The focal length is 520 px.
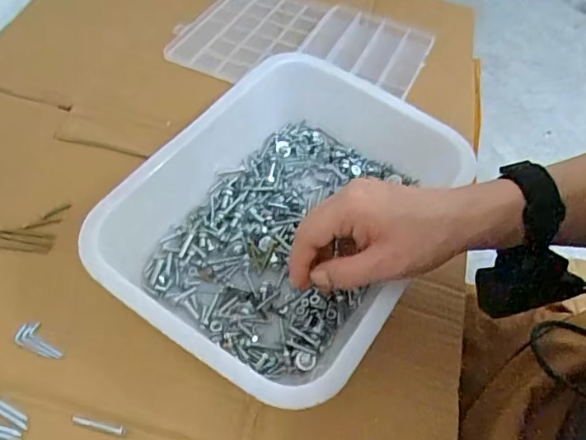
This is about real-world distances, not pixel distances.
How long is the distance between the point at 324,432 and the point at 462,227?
0.17 m

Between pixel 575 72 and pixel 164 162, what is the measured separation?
1.48 metres

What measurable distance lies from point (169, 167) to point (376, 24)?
37.4 cm

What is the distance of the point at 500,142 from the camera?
125.5 cm

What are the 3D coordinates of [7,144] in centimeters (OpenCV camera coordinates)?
(-27.0, -7.1, 48.2)

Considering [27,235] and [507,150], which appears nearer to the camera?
[27,235]

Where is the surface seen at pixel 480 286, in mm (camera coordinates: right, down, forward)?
(137, 48, 390)

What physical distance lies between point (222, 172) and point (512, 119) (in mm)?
1072

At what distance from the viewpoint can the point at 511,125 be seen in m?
1.31

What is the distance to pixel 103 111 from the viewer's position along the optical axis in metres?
0.53

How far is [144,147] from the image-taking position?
0.50 metres

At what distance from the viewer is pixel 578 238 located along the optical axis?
1.295 ft

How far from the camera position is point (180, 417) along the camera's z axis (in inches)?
14.58

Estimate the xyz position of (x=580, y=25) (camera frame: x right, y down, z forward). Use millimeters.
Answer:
(885, -601, 1645)

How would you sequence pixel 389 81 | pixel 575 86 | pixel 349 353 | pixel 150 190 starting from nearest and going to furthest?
pixel 349 353
pixel 150 190
pixel 389 81
pixel 575 86

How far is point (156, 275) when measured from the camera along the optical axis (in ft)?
1.37

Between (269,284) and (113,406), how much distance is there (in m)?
0.14

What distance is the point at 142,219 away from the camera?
1.368 ft

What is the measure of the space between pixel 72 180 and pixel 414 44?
42.9 centimetres

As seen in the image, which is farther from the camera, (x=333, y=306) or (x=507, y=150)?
(x=507, y=150)

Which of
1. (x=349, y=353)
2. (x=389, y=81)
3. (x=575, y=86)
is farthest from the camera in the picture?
(x=575, y=86)

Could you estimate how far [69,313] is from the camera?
0.40 metres

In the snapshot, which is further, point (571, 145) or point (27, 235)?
point (571, 145)
